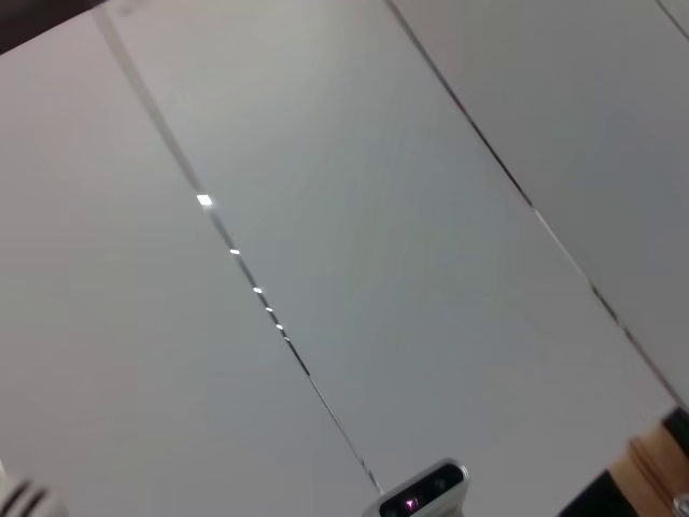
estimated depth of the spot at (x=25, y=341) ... 88.5 centimetres
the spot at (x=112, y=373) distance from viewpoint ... 87.9 centimetres
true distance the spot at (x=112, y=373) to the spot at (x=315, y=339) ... 27.4 centimetres
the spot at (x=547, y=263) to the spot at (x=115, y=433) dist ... 63.3 centimetres
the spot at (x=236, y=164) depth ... 95.9 centimetres
